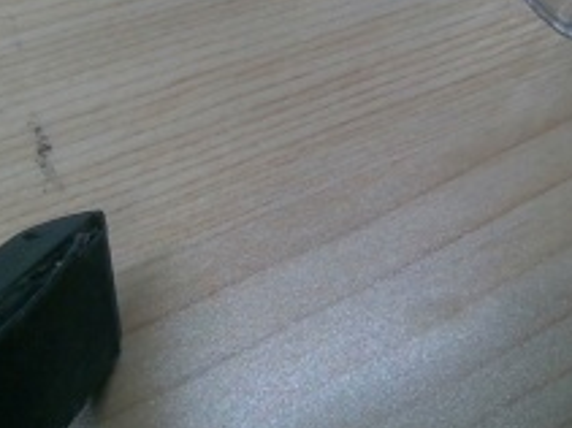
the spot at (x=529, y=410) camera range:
0.09 m.
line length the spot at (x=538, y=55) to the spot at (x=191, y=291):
0.09 m.
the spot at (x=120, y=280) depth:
0.11 m.
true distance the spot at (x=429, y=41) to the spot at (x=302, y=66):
0.03 m.
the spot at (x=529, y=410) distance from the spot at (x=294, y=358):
0.04 m.
